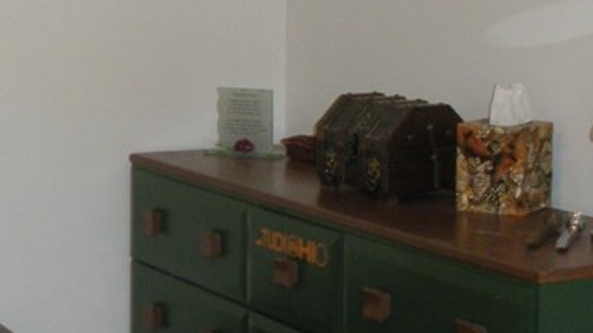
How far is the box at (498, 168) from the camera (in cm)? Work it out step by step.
Opposite edges: (455, 168), (553, 168)
Physical span ≈ 16.9 cm
Span in the image = 553 − 455 = 98 px
Focal length ≈ 1750 px
Distance from the camera = focal length × physical span / span in the image = 1750 × 16.9 / 98 = 301.8 cm
